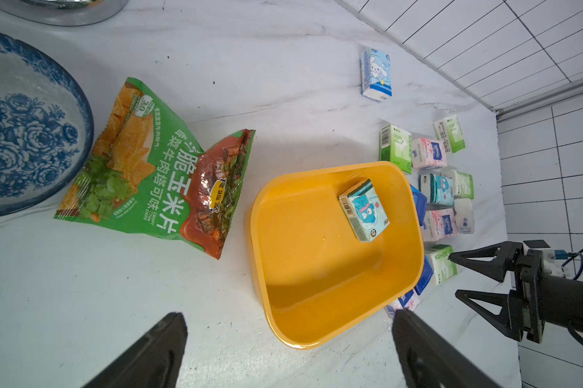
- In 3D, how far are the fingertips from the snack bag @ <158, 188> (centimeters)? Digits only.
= 14.9
